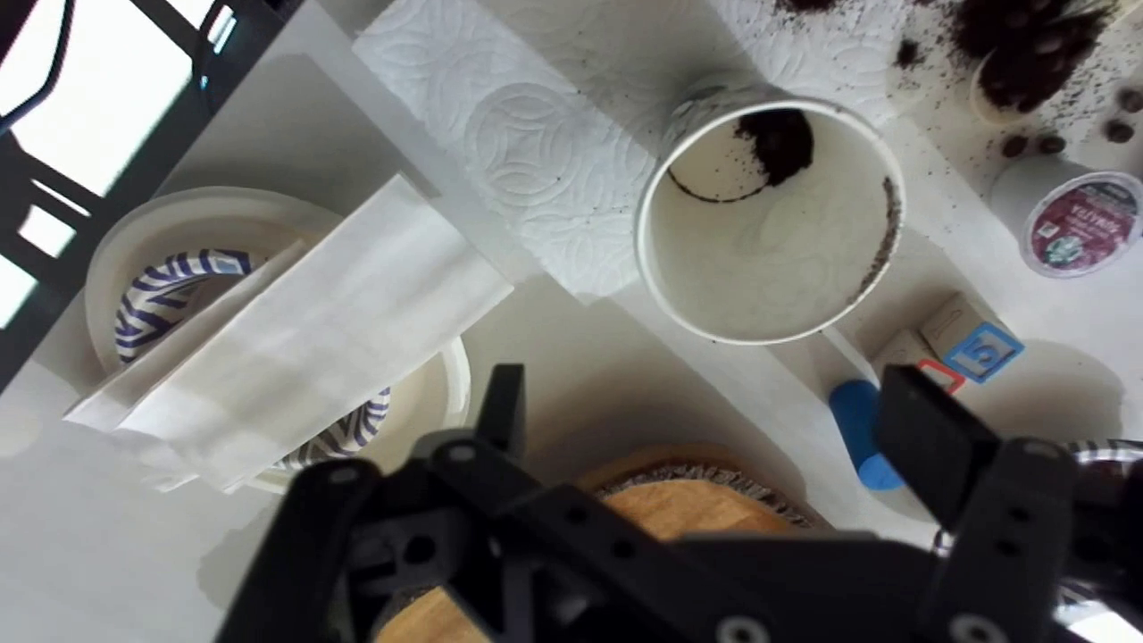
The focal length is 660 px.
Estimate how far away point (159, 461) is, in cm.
42.8
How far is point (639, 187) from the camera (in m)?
0.328
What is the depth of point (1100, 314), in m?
0.352
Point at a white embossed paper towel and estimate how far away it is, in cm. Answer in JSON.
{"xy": [527, 151], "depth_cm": 31.9}
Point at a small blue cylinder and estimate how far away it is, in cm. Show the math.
Location: (858, 428)
Endpoints: (847, 380), (880, 491)
Apparent size = sqrt((880 - 847)**2 + (491 - 380)**2) = 116 px
Physical size ~ 6.5 cm
Depth = focal length * physical size / apparent size = 660 * 6.5 / 116 = 37.0 cm
